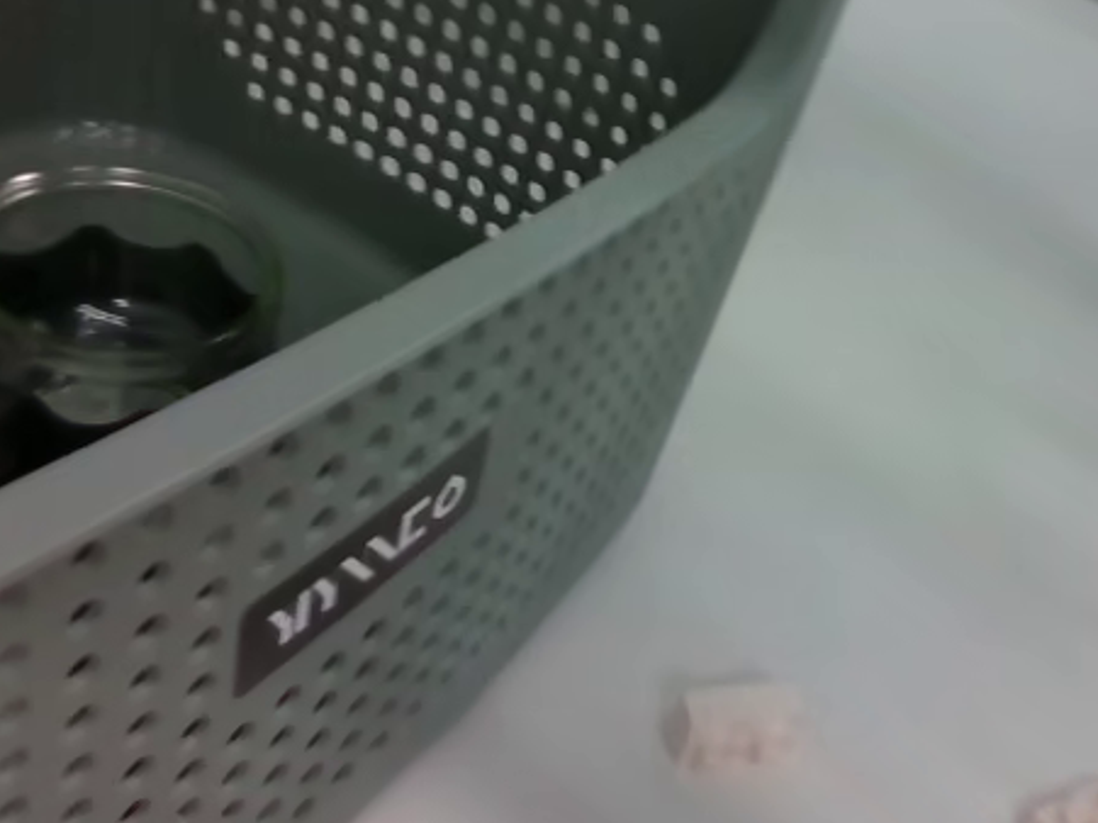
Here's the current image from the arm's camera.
[request] Edge to edge, how wide is the small white block at (729, 726)? Use centimeters. Reply in plain English.
[reply] The real-world width of the small white block at (729, 726) is close to 2.2 cm.
[request] Before I go further, how long is the small white block at (729, 726)? Use centimeters. Reply in plain English.
[reply] At full length, the small white block at (729, 726) measures close to 3.3 cm.
